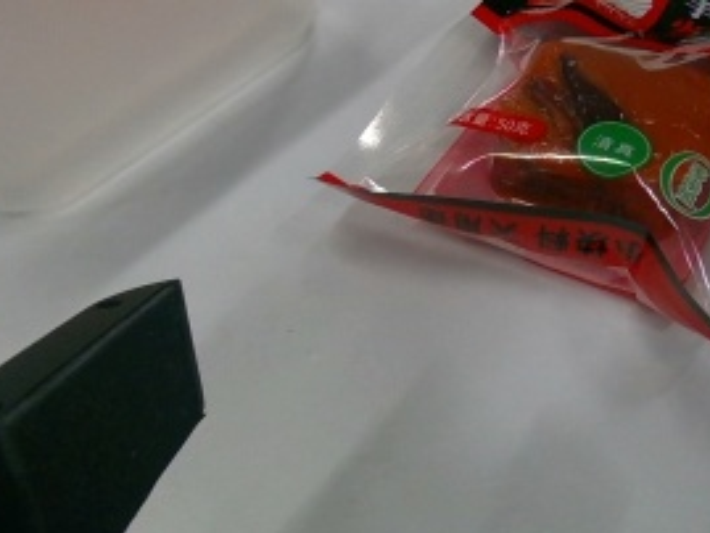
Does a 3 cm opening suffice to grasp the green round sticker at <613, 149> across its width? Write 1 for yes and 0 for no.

1

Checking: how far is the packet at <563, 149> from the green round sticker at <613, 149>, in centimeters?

It comes to 1.2 cm.

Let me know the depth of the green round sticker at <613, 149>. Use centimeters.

Its depth is about 13.4 cm.

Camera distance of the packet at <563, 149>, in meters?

About 0.138 m from the camera.

